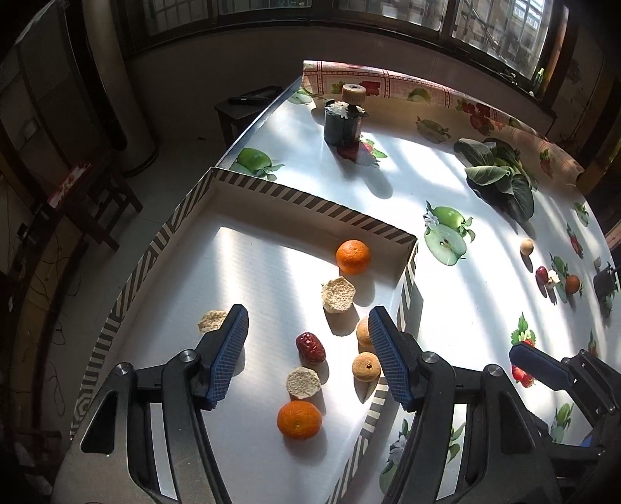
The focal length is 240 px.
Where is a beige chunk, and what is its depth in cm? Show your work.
Pixel: (337, 293)
Edge pixels: (337, 278), (340, 313)
Apparent span = √((340 − 337)² + (313 − 278)²) = 35 px
Real span ≈ 2.9 cm
Depth = focal length × real span / apparent span = 240 × 2.9 / 35 = 19.9 cm
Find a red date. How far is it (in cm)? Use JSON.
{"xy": [309, 345], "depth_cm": 17.4}
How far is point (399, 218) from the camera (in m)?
0.26
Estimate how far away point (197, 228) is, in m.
0.23
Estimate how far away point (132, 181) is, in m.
1.35
